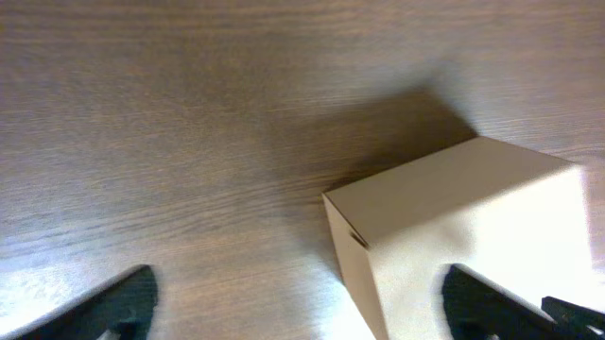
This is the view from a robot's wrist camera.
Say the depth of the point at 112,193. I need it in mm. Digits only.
258
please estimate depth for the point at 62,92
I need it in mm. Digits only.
225
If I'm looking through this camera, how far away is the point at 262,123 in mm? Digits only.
271
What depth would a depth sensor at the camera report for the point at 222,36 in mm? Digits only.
240
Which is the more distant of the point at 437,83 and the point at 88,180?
point at 437,83
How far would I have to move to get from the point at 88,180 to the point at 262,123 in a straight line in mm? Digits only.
151
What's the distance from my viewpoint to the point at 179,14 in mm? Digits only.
227
